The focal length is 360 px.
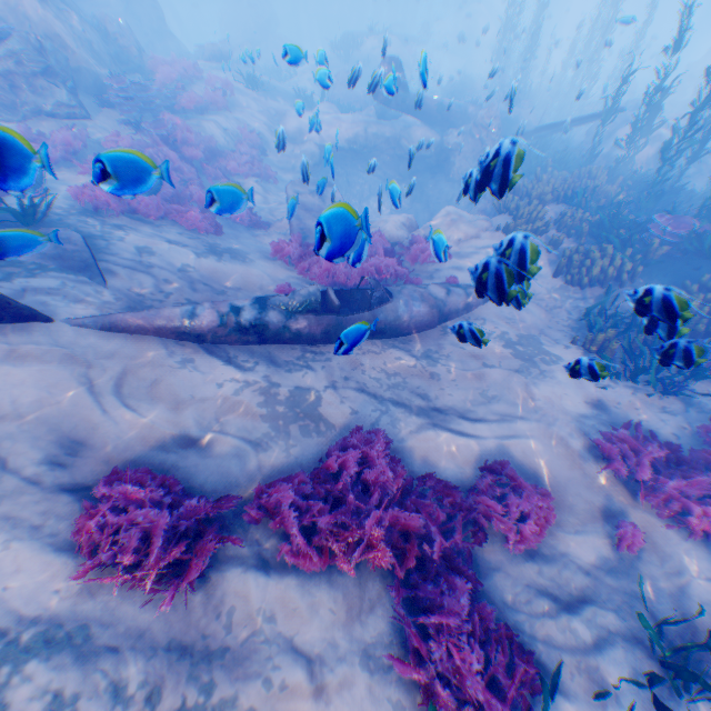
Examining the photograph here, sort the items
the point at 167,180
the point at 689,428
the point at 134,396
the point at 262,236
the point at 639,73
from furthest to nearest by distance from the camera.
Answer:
the point at 639,73, the point at 262,236, the point at 689,428, the point at 134,396, the point at 167,180

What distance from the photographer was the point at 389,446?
536cm

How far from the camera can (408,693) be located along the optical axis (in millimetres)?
3678

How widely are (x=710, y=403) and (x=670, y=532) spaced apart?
136 inches

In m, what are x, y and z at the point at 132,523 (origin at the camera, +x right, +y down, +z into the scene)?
(-2.30, 1.74, 3.68)

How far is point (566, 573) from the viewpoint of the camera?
4680mm

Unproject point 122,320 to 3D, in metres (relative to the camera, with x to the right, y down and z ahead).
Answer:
(-3.59, -0.54, 5.48)

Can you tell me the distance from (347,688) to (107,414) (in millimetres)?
4189

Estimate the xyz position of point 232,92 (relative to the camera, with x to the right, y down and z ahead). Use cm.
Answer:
(-617, -1321, 1788)

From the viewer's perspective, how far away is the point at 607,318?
8.28m

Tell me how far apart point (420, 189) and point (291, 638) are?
19.8m

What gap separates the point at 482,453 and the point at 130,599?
5030 millimetres

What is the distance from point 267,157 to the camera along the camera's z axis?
1742cm

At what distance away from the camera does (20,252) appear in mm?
4094

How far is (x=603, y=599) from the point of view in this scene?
4488 millimetres

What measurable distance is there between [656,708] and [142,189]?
731 cm

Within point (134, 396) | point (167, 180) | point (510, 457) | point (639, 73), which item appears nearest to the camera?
point (167, 180)

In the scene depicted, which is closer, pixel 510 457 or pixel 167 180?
pixel 167 180

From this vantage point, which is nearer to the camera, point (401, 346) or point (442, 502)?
point (442, 502)

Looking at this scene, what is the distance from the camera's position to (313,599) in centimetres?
403

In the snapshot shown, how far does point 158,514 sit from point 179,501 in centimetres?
36

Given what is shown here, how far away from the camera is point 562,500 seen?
5391 mm

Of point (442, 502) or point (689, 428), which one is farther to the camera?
point (689, 428)
